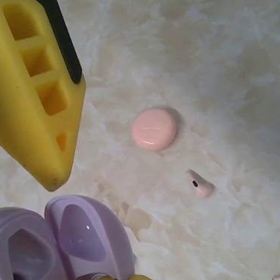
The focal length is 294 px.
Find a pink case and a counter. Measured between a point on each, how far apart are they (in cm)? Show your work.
Pink case: pixel (156, 129), depth ≈ 31.3 cm
Counter: pixel (256, 74), depth ≈ 32.0 cm
Difference across the image ≈ 12.8 cm
Depth difference = 32.0 − 31.3 = 0.7 cm
Total distance = √(difference across the image² + depth difference²) = √(12.8² + 0.7²) = 12.8 cm
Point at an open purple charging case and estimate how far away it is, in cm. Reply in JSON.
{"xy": [26, 261], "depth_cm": 9.3}
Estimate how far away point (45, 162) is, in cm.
9.8
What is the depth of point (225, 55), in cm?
33.8
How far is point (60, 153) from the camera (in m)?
0.096
